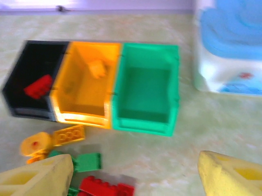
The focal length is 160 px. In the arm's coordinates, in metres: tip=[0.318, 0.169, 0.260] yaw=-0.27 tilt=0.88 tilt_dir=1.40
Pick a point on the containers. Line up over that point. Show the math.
Containers: pixel (143, 123)
Going straight down, the gripper lands at: (150, 168)
Gap right in the image ≈ -0.006 m
Gap up in the image ≈ 0.081 m
Image right, in the arm's axes = (cos(yaw), sin(yaw)) = (cos(-0.27), sin(-0.27)) = (0.964, -0.267)
Image up, in the arm's axes = (-sin(yaw), cos(yaw)) = (0.267, 0.964)
Move = gap right × image right + gap up × image up = -0.006 × (0.964, -0.267) + 0.081 × (0.267, 0.964) = (0.016, 0.080) m
Target = tip + move = (0.318, 0.169) + (0.016, 0.080) = (0.334, 0.249) m
Distance to move = √(0.016² + 0.080²) = 0.082 m
Already lined up (within 0.02 m)? 0.082 ≥ 0.02, so no
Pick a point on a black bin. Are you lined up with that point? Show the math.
Black bin: pixel (30, 112)
Going straight down, the gripper lands at: (150, 168)
Gap right in the image ≈ -0.255 m
Gap up in the image ≈ 0.118 m
Image right, in the arm's axes = (cos(yaw), sin(yaw)) = (cos(-0.27), sin(-0.27)) = (0.964, -0.267)
Image up, in the arm's axes = (-sin(yaw), cos(yaw)) = (0.267, 0.964)
Move = gap right × image right + gap up × image up = -0.255 × (0.964, -0.267) + 0.118 × (0.267, 0.964) = (-0.214, 0.182) m
Target = tip + move = (0.318, 0.169) + (-0.214, 0.182) = (0.104, 0.351) m
Distance to move = √((-0.214)² + 0.182²) = 0.281 m
Lined up (within 0.02 m)? 0.281 ≥ 0.02, so no
